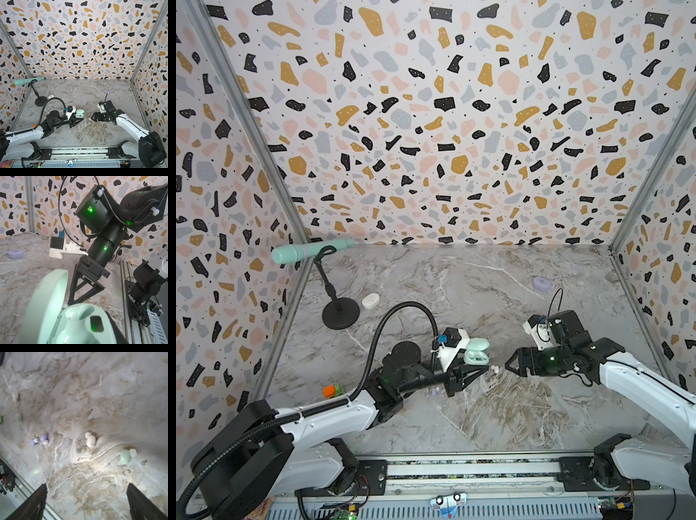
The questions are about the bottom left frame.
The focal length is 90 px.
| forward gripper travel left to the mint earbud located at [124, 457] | 48 mm |
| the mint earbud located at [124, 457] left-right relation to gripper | Right |
